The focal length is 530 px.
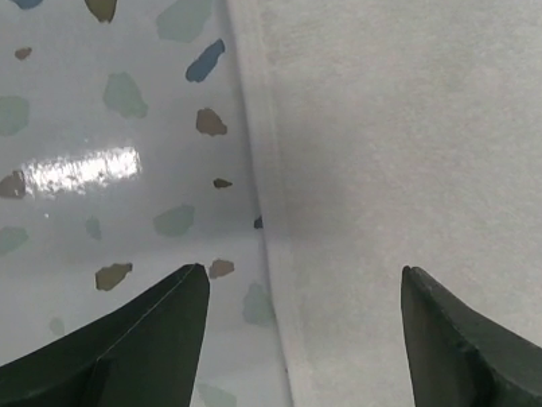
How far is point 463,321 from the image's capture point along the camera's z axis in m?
0.096

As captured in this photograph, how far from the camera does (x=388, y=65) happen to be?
0.566 ft

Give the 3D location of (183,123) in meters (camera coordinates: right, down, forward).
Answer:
(-0.028, -0.026, 0.176)

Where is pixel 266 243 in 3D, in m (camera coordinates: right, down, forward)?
(-0.001, 0.015, 0.197)

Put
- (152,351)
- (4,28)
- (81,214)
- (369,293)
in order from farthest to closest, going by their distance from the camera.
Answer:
(369,293), (81,214), (4,28), (152,351)

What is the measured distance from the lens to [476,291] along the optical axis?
21.5 cm

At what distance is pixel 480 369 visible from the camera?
75mm

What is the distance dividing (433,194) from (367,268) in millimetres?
39

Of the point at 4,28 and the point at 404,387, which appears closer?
the point at 4,28

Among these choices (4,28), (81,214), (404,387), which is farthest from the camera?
(404,387)

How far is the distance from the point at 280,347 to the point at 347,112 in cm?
10.0

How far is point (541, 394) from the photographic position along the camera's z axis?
0.192 feet

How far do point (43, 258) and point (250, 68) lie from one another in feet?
0.319

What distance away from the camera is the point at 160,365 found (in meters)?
0.110

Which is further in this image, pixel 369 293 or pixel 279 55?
pixel 369 293

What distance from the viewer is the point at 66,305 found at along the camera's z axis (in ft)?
0.653

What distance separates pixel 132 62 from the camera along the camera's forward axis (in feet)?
0.547

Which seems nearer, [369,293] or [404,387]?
[369,293]

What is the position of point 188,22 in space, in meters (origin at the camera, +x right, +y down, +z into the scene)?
(-0.025, -0.056, 0.163)

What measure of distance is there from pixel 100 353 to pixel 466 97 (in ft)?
0.480

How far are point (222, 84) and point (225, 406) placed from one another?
0.443ft

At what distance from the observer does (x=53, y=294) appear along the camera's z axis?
0.645 feet

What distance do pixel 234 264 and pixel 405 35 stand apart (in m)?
0.102
